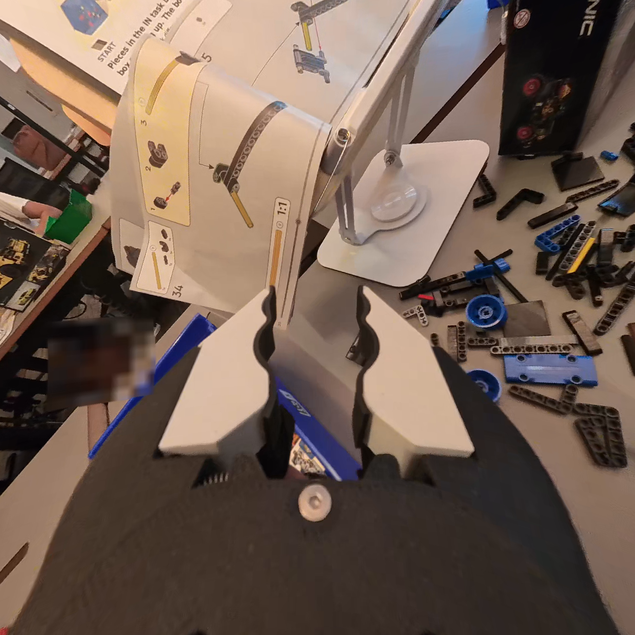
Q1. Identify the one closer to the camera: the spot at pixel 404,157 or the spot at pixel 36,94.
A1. The spot at pixel 404,157

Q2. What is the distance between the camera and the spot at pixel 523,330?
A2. Approx. 0.24m

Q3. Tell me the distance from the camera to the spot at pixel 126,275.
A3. Approx. 1.82m

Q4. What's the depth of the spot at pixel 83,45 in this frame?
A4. Approx. 0.17m

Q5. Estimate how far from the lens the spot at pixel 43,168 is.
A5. Approx. 2.75m

